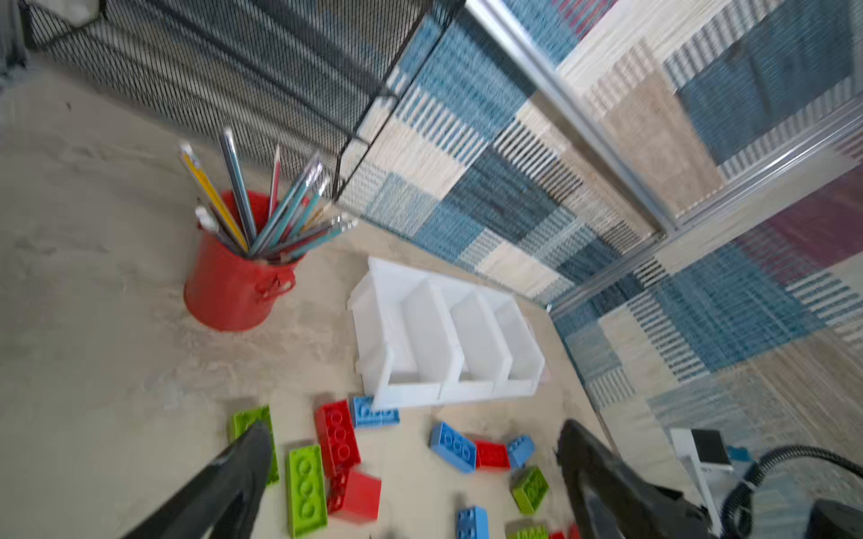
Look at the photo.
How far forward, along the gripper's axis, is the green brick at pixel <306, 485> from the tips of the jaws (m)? Still 0.106 metres.
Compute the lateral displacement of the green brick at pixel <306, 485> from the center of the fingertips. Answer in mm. About 100 millimetres left.
